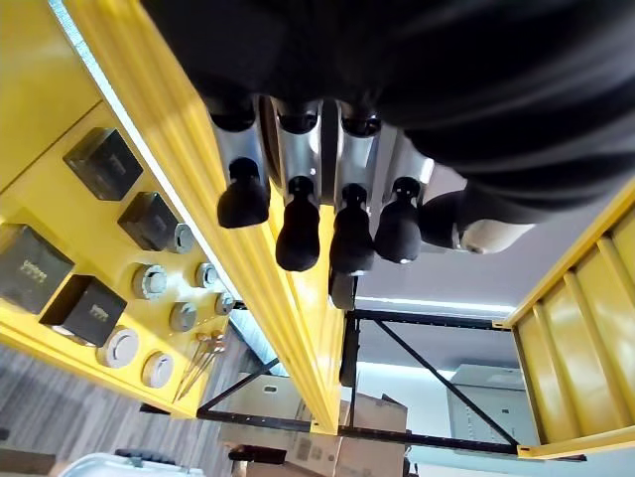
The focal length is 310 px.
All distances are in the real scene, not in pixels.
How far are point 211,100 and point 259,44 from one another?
3.0 cm

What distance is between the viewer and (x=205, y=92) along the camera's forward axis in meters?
0.08

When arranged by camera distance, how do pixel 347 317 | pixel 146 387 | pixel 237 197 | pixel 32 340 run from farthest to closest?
1. pixel 347 317
2. pixel 146 387
3. pixel 32 340
4. pixel 237 197

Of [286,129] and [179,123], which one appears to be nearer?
[286,129]

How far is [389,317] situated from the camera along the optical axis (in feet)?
4.34

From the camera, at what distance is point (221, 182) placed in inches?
6.46

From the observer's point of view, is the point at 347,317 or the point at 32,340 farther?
the point at 347,317

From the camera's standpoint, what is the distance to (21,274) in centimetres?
45.6

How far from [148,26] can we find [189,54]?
0.242ft

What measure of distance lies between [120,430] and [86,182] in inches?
34.01

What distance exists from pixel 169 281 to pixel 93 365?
0.799 ft

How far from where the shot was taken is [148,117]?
0.14 meters

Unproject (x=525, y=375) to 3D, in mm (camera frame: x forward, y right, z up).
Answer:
(1058, 670, -395)

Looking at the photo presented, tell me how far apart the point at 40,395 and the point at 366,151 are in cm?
105.2

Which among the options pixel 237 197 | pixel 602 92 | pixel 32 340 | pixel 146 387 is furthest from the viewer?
pixel 146 387

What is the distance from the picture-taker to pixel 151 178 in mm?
715

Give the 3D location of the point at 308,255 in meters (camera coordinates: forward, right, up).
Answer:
(0.108, -0.006, 0.001)

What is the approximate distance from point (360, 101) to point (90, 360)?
73.3 cm

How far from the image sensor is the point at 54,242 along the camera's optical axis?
0.52 m

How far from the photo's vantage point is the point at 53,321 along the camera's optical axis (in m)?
0.50

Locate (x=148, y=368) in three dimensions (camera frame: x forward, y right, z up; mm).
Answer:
(741, -419, -261)

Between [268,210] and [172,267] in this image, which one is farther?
[172,267]

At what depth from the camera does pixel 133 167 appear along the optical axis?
609 millimetres
